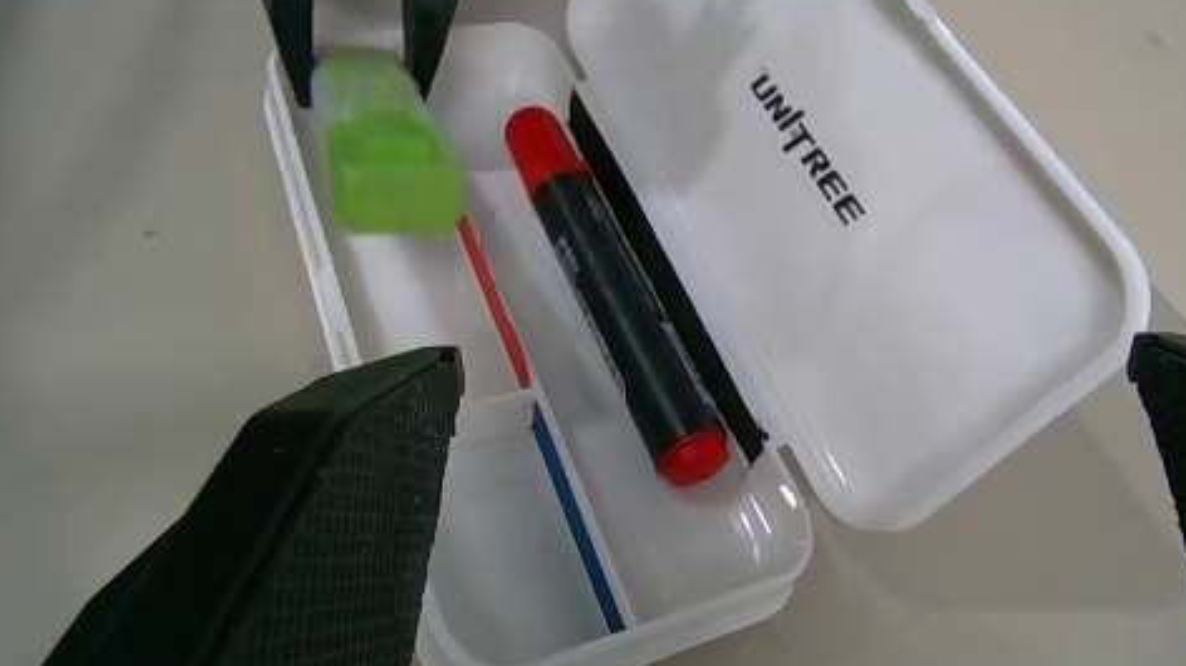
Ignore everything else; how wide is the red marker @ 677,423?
0.017 metres.
